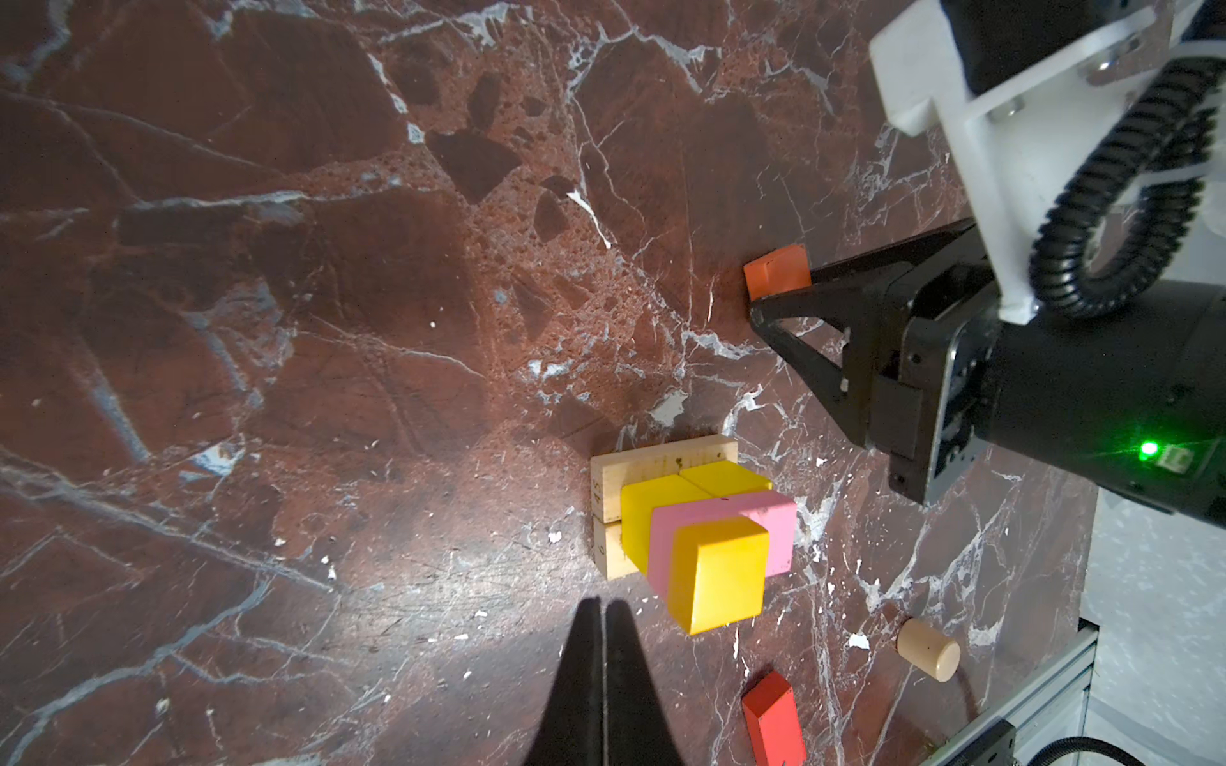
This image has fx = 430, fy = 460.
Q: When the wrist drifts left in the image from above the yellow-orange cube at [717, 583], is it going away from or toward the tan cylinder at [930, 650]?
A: Away from.
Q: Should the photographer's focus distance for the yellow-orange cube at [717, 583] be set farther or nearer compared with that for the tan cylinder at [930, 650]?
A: Nearer.
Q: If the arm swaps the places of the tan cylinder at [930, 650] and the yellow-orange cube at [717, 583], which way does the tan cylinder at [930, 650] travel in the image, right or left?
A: Left.
